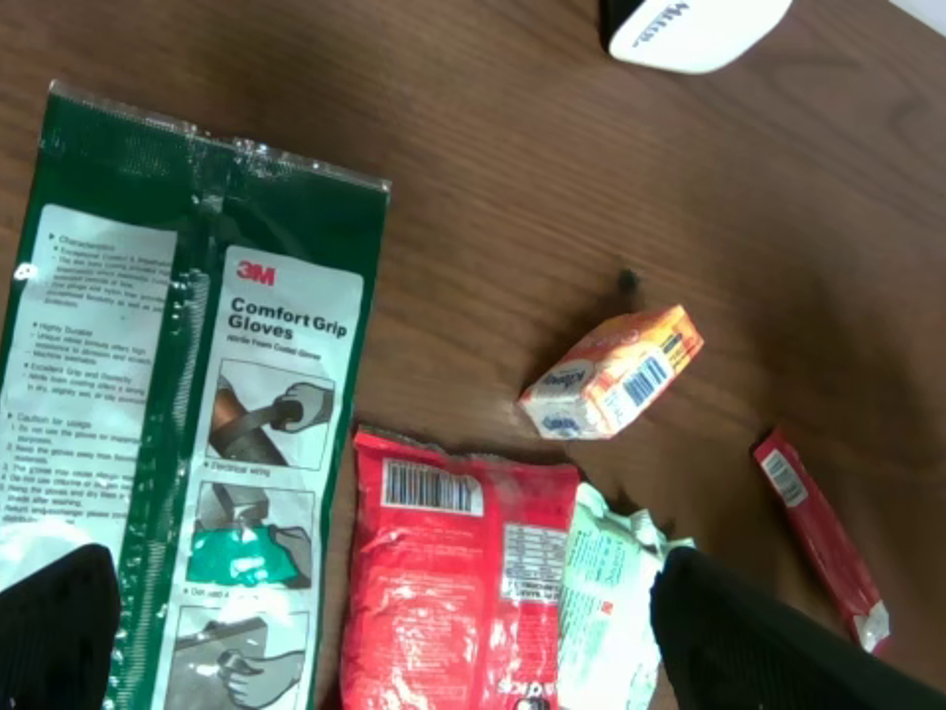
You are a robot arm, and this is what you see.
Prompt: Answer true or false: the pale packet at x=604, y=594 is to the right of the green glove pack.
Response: True

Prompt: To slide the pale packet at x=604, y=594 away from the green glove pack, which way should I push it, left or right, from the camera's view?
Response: Right

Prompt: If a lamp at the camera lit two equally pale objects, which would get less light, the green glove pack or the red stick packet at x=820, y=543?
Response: The red stick packet

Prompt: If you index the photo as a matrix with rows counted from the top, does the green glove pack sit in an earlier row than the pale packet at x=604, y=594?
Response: Yes

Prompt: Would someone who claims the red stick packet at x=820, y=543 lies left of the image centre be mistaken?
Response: Yes

